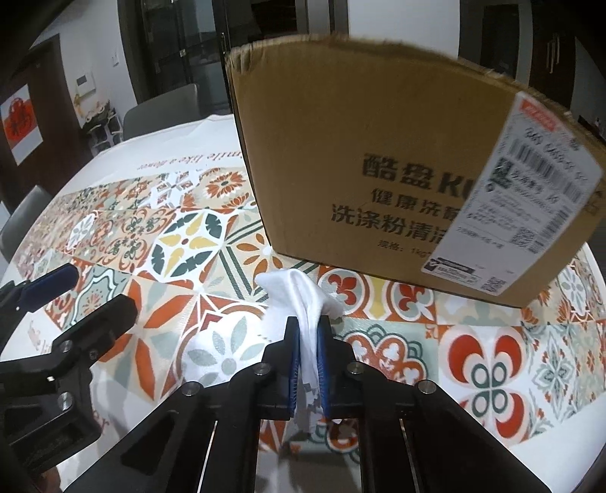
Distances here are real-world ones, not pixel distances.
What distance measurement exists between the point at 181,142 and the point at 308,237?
443 millimetres

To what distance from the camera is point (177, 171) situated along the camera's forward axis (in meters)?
0.310

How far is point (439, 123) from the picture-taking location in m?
0.070

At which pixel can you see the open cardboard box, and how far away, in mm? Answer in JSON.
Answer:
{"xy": [378, 159], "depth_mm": 95}

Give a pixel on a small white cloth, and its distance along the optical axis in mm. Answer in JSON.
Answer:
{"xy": [299, 295], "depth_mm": 114}

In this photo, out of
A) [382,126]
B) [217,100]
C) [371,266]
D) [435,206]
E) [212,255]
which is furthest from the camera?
[217,100]

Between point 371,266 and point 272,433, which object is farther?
point 371,266

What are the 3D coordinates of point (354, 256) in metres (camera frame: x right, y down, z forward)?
(0.032, -0.003, 0.155)

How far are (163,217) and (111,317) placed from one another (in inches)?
7.78

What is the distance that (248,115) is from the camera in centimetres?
9.5

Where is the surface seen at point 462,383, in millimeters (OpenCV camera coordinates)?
(102, 80, 112)

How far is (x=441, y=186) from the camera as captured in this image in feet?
0.302

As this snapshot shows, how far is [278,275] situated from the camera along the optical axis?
12.6 cm

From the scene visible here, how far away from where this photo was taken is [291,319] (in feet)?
0.353

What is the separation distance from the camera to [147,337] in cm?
14.6

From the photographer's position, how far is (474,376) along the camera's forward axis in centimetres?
11.3

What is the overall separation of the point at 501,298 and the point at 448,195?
0.110m

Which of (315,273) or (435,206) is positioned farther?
(315,273)

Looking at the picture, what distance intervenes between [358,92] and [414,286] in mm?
137
